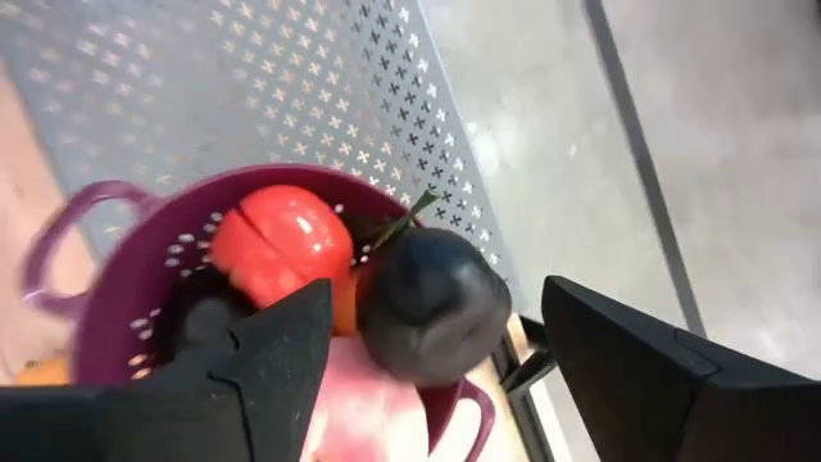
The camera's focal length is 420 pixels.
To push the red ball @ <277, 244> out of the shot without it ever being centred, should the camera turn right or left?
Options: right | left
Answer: right
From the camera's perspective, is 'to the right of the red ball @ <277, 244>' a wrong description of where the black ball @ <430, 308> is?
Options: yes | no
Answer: no
